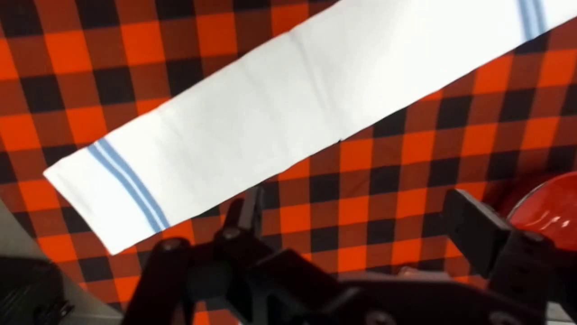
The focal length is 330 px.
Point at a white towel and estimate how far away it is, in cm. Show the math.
Pixel: (377, 51)
Edge pixels: (282, 34), (338, 140)
Apparent size = √((338 − 282)² + (140 − 34)²) = 120 px
True size ≈ 14.3 cm
Distance = focal length × true size / apparent size = 330 × 14.3 / 120 = 39.3 cm
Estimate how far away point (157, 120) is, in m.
0.399
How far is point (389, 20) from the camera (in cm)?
36.5
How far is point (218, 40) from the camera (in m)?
0.369
